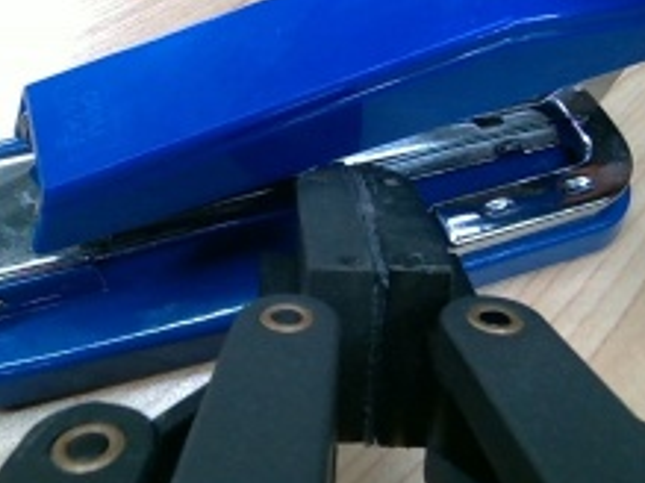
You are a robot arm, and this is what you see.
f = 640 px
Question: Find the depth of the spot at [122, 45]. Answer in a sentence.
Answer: I'd estimate 5.9 inches.

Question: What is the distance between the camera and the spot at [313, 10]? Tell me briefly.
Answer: Estimated at 3.6 inches.

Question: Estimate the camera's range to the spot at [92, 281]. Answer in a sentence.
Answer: I'd estimate 4.1 inches.

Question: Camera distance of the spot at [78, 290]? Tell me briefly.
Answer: Depth: 4.1 inches.

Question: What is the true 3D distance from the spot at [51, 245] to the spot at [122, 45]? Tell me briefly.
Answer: 3.0 inches or so.

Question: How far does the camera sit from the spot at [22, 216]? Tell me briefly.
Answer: 4.1 inches or so.

